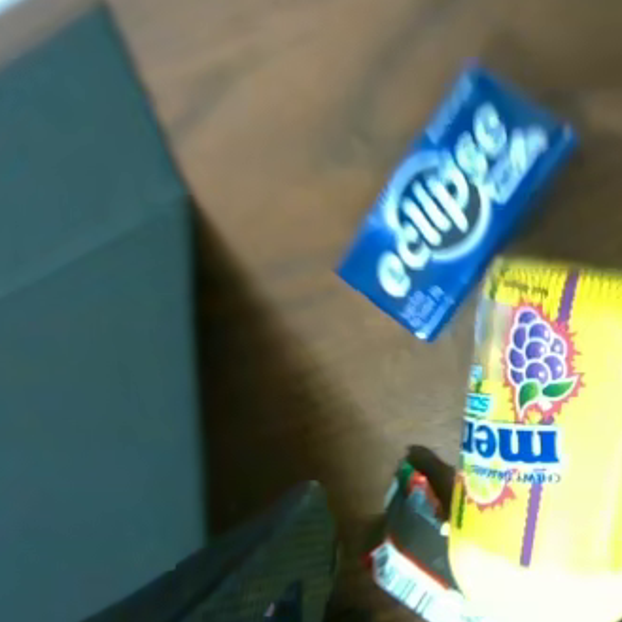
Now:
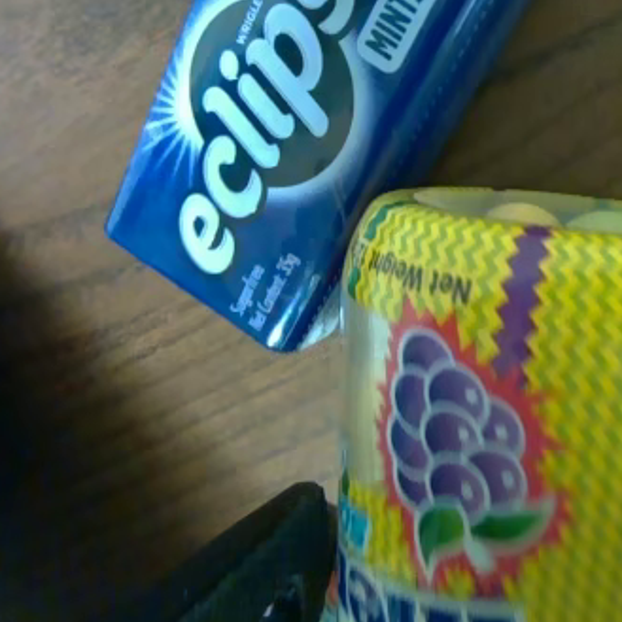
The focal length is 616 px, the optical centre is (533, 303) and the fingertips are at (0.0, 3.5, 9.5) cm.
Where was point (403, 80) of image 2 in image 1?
[505, 207]
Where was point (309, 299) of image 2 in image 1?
[444, 312]
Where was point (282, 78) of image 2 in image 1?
[447, 202]
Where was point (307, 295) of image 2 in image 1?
[444, 310]
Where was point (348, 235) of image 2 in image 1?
[470, 280]
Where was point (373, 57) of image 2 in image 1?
[494, 196]
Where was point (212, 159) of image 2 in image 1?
[403, 238]
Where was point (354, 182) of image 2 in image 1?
[477, 254]
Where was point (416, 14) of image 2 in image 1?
[515, 178]
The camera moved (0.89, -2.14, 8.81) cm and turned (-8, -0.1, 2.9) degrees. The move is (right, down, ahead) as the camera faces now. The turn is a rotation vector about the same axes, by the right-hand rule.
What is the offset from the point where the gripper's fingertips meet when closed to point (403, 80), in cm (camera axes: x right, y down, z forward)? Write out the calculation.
Match in image 1: (505, 207)
Lens distortion: small
Without the rotation = (505, 207) rotated by (8, 0.1, -2.9) degrees = (498, 118)
Shift in x = 498 - 403 = 95 px
Pixels from centre = 498 - 533 = -35 px
Depth = (focal length * move right - pixels from centre * move ahead) / shift = (616 * 0.89 - (-35) * 8.81) / 95 = (548.24 - (-308.35)) / 95 = 856.59 / 95 = 9.0 cm
Right of the camera = (x - centre x) * depth / focal length = (403 - 533) * 9.0 / 616 = -1.9 cm
Down from the camera = (y - centre y) * depth / focal length = (80 - 303) * 9.0 / 616 = -3.3 cm
From the fingertips = (right, down, depth) - fingertips = (-1.9, -3.3, 9.0) - (0.0, 3.5, 9.5) = (-1.9, -6.8, -0.5) cm
Is that point where the fingertips would close? no
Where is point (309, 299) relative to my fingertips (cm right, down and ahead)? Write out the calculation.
Match in image 1: (444, 312)
Lens distortion: small
Without the rotation = (444, 312) rotated by (8, 0.1, -2.9) degrees = (443, 230)
Shift in x = 443 - 309 = 134 px
Pixels from centre = 443 - 533 = -90 px
Depth = (focal length * move right - pixels from centre * move ahead) / shift = (616 * 0.89 - (-90) * 8.81) / 134 = (548.24 - (-792.9)) / 134 = 1341.14 / 134 = 10.0 cm
Right of the camera = (x - centre x) * depth / focal length = (309 - 533) * 10.0 / 616 = -3.6 cm
Down from the camera = (y - centre y) * depth / focal length = (299 - 303) * 10.0 / 616 = -0.1 cm
From the fingertips = (right, down, depth) - fingertips = (-3.6, -0.1, 10.0) - (0.0, 3.5, 9.5) = (-3.6, -3.6, 0.5) cm
Is that point where the fingertips would close? no
